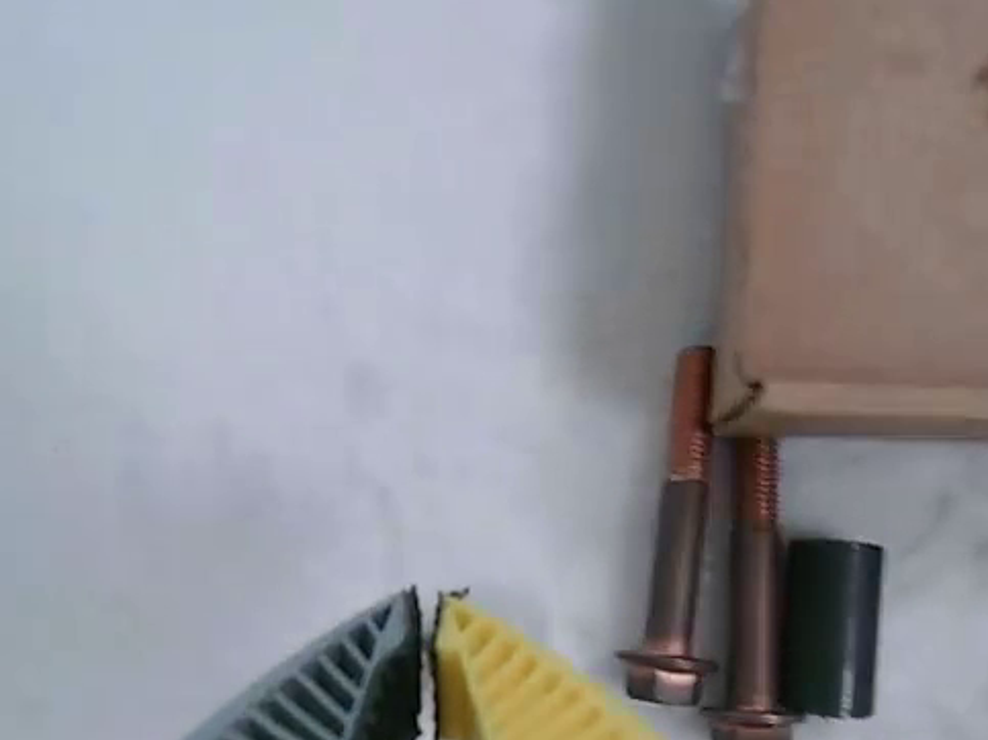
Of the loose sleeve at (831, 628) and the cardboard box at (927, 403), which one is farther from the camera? loose sleeve
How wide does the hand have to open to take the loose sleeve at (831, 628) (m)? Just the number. 0.018
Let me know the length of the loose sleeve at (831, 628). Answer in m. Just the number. 0.034
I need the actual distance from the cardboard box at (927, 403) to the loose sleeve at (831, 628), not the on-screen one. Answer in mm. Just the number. 50
